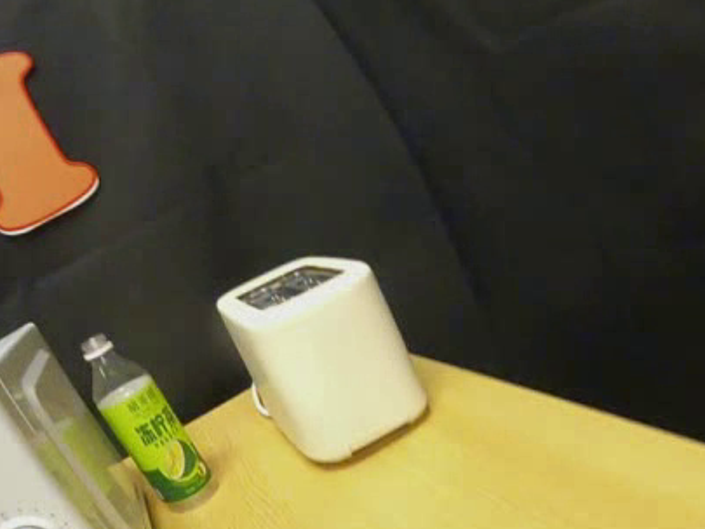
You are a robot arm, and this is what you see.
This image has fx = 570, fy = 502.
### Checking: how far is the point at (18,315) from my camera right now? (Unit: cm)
66.5 cm.

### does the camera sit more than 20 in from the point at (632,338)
Yes.

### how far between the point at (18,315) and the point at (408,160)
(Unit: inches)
25.9 in.

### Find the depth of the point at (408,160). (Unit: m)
0.902 m.

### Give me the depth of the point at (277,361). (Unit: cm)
45.9 cm.

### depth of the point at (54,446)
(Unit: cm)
30.5 cm.

